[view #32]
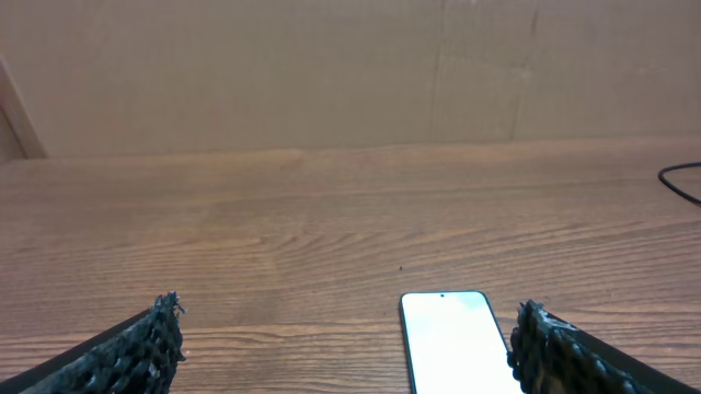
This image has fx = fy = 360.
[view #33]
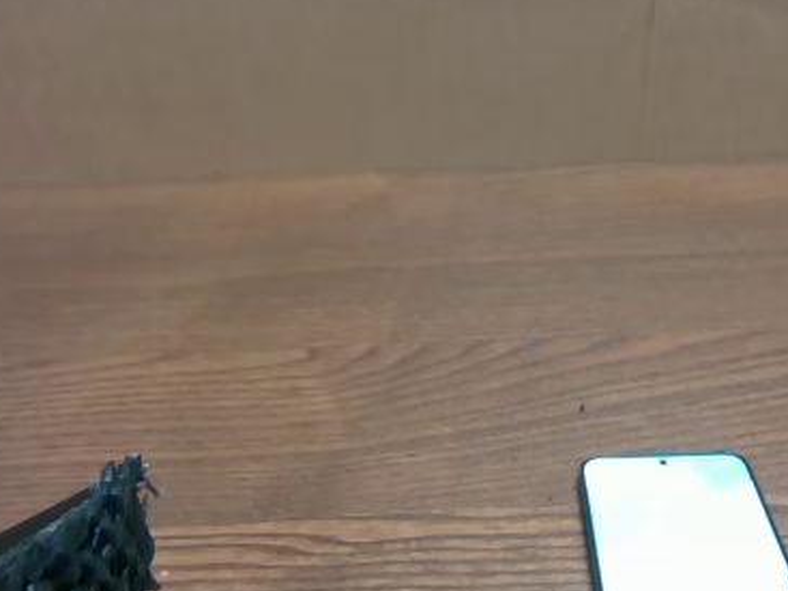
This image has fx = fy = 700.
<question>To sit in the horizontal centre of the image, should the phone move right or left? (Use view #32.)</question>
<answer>left</answer>
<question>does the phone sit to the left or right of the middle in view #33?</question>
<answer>right</answer>
